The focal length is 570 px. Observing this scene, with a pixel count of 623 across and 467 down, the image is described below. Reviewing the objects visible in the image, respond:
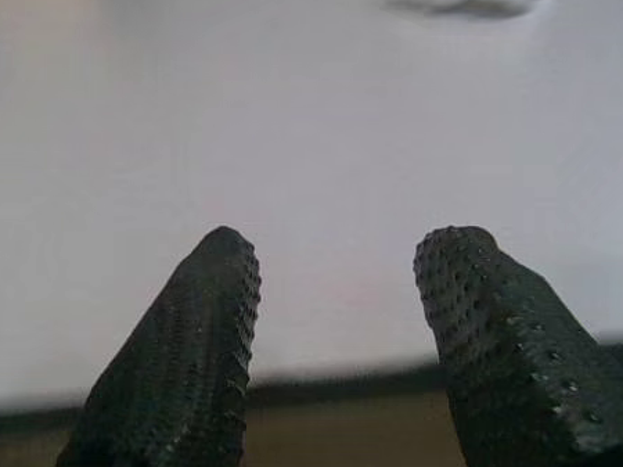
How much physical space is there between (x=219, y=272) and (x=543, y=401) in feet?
0.138

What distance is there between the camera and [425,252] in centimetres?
9.7

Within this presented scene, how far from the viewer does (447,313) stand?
0.267 ft

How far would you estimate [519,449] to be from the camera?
2.44 inches

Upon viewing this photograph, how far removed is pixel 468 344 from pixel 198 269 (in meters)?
0.037

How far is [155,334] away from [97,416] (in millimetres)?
11

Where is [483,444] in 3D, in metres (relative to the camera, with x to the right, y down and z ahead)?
(0.021, 0.025, 0.069)

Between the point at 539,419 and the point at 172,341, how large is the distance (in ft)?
0.129

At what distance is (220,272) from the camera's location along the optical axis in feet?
0.253

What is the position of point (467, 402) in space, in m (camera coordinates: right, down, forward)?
(0.019, 0.021, 0.072)

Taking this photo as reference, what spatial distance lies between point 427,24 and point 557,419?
9.33 inches

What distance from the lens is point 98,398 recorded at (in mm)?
59

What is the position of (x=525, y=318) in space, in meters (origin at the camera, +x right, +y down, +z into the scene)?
(0.024, 0.010, 0.066)

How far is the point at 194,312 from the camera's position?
0.220 feet

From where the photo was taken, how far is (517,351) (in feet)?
0.204

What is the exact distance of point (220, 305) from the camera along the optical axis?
0.230 feet

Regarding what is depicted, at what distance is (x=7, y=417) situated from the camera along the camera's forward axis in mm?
133
